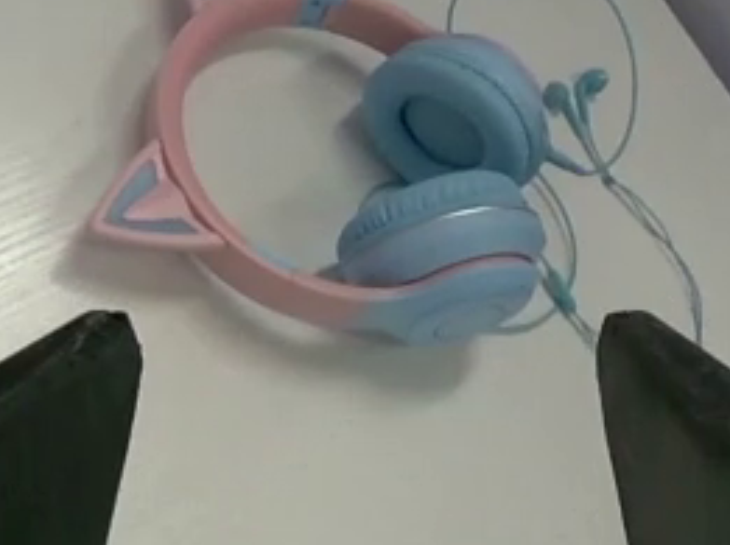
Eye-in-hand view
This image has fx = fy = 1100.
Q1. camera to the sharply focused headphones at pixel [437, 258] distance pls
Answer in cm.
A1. I'd say 44.7 centimeters.

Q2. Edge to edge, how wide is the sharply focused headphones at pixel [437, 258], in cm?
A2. About 17.6 centimeters.

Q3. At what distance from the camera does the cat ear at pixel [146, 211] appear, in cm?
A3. Close to 42.8 centimeters.

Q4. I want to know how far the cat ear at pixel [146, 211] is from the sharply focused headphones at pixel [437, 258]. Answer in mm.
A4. The distance is about 117 millimeters.

